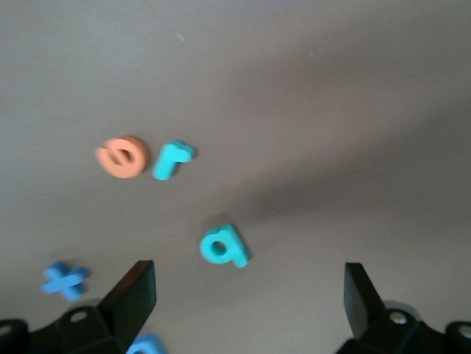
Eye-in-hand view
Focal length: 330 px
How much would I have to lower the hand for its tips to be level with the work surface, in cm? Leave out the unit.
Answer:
5.9
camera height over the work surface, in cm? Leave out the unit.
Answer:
19.4
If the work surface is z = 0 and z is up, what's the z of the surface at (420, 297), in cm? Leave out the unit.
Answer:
0.0
